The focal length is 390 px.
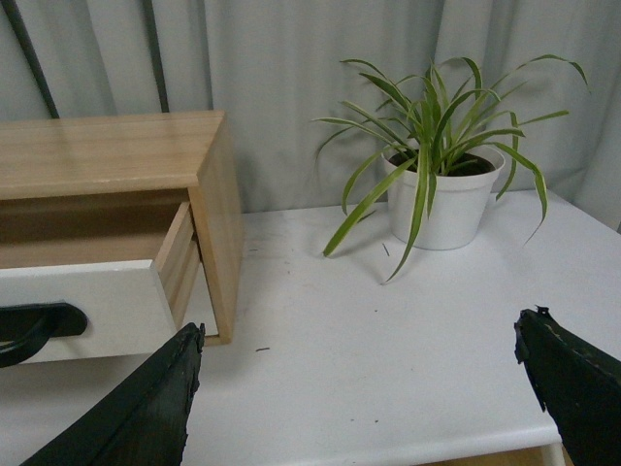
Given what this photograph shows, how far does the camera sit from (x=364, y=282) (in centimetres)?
54.1

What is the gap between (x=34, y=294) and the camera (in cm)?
24.6

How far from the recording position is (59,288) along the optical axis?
24.6cm

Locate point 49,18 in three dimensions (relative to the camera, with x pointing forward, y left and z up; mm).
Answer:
(528, 361, 302)

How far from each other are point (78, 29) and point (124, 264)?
0.480 meters

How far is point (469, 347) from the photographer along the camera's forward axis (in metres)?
0.434

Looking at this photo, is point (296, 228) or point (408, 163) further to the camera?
point (296, 228)

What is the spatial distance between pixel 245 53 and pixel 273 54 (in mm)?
42

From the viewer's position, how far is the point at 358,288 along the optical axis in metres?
0.531

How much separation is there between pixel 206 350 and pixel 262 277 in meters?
0.149

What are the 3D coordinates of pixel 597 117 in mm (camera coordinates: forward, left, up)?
(675, -505, 211)

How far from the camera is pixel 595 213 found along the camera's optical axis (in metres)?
0.693

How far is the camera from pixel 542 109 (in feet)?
2.155

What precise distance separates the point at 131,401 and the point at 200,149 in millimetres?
365

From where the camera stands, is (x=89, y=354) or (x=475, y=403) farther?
(x=475, y=403)

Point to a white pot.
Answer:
(437, 194)

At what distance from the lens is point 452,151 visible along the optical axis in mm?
563

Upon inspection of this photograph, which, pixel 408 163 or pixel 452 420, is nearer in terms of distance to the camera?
pixel 452 420
